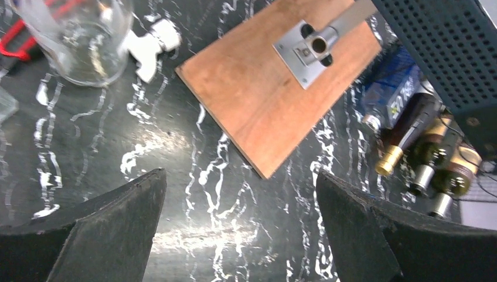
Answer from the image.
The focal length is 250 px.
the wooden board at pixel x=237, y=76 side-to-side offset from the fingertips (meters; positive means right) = -0.01
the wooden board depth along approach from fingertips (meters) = 0.26
